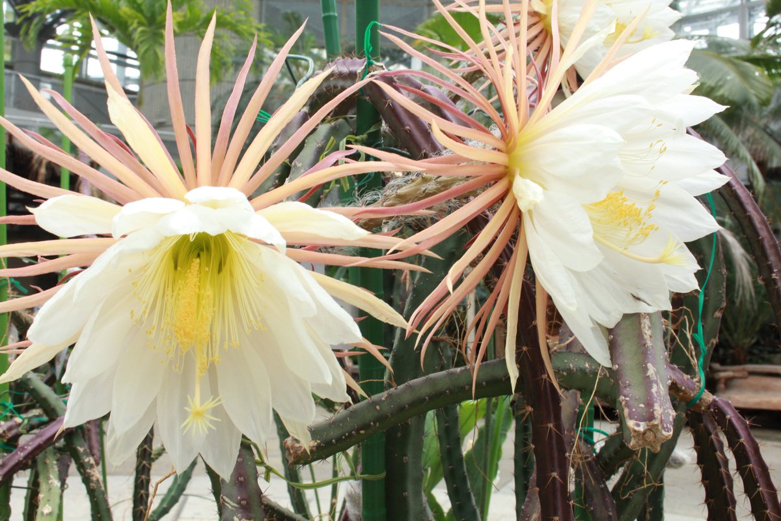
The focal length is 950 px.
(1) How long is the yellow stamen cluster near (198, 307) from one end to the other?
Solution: About 11.4 cm.
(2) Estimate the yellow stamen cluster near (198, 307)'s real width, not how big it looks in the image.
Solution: Somewhere near 7.1 cm.
